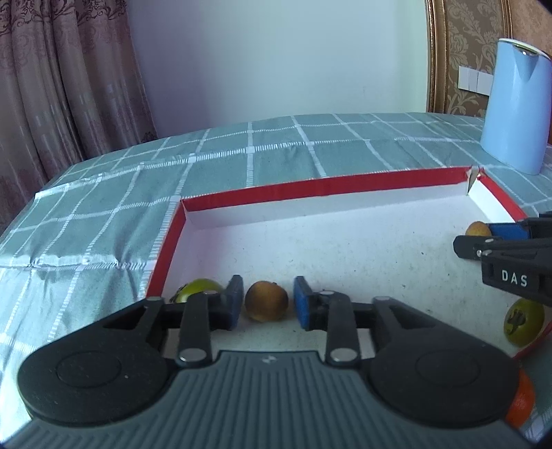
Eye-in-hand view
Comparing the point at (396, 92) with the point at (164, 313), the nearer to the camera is the point at (164, 313).
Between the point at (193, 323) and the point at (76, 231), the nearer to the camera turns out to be the point at (193, 323).
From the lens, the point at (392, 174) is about 23cm away.
